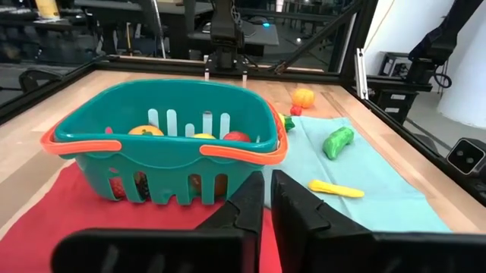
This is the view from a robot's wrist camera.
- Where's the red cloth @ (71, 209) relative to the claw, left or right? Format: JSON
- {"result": "left"}
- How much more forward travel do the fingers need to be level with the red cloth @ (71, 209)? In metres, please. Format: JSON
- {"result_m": 0.123}
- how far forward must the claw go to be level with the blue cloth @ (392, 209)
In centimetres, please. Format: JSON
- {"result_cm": 15.9}
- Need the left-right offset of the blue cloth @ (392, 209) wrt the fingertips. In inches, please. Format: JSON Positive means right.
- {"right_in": 6.8}
